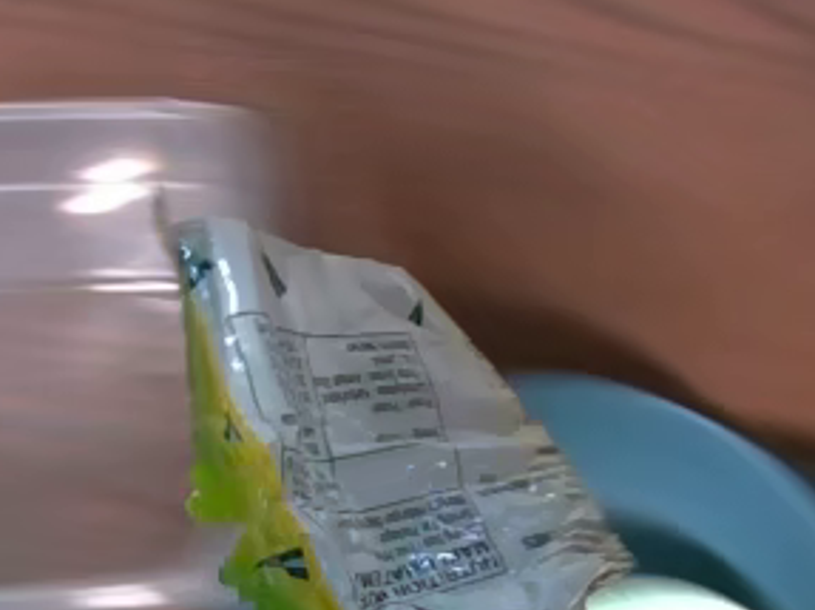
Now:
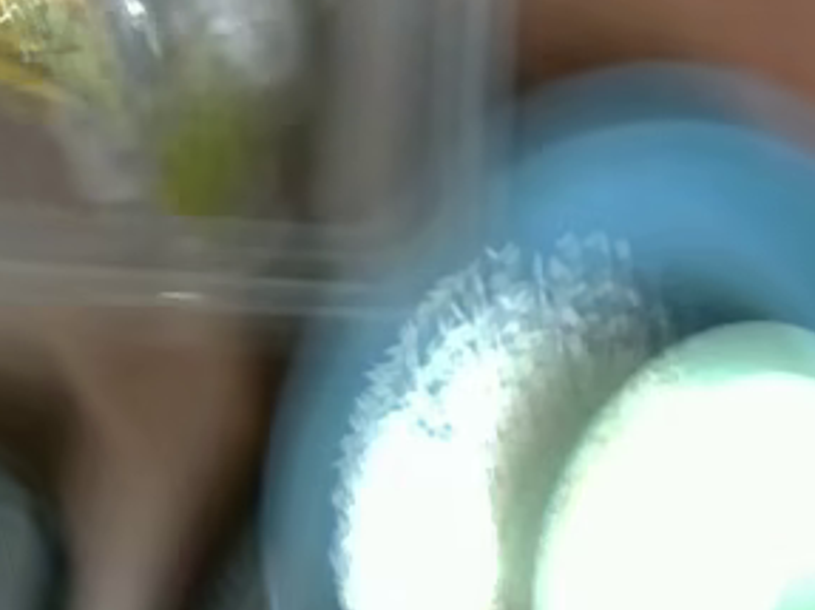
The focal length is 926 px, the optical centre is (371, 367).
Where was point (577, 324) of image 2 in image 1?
out of view
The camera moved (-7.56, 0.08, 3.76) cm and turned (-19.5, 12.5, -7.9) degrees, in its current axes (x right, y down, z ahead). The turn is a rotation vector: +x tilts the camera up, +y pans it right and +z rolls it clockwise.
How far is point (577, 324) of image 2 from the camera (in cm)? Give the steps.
Match in image 1: out of view, so can't triangulate
Estimated depth ≈ 26.8 cm
